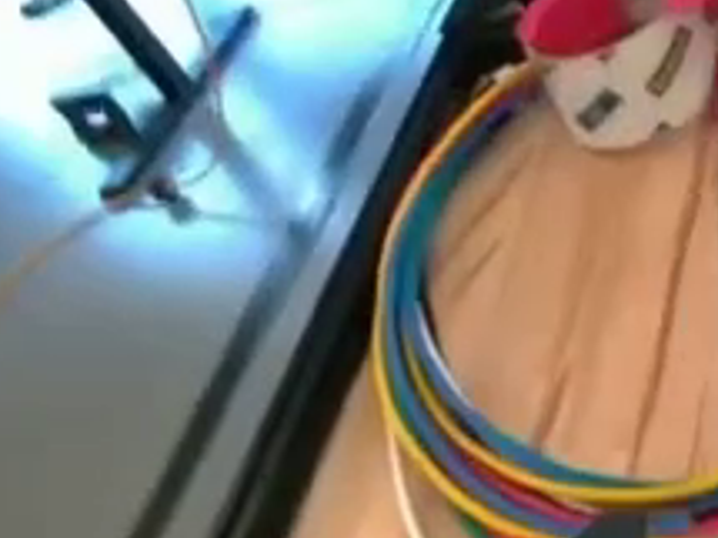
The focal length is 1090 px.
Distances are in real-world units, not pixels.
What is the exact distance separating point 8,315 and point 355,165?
0.87 meters

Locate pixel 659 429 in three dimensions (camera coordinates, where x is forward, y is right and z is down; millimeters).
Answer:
(366, 104, 56)

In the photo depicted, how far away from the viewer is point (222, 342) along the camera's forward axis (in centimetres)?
215.0

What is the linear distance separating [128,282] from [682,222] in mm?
2140

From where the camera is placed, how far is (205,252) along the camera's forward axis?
242.5 centimetres

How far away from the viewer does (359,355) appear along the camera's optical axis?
19.07 inches

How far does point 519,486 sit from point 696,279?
0.360 ft

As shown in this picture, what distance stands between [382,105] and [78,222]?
2.659 feet

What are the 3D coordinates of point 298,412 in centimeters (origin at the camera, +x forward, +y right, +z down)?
(46.2, -2.3, 5.9)

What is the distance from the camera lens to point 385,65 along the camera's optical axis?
2.64 meters

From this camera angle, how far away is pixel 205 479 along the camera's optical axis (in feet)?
6.14

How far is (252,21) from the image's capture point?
10.577 ft

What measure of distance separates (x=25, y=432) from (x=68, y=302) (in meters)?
0.39

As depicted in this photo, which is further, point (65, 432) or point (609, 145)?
point (65, 432)

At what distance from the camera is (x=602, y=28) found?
1.677ft

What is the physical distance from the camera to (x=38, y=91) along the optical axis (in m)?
3.59

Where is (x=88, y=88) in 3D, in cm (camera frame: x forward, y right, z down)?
(311.1, -66.2, -45.4)

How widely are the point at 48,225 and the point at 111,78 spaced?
0.51 metres

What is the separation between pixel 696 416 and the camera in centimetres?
36.1
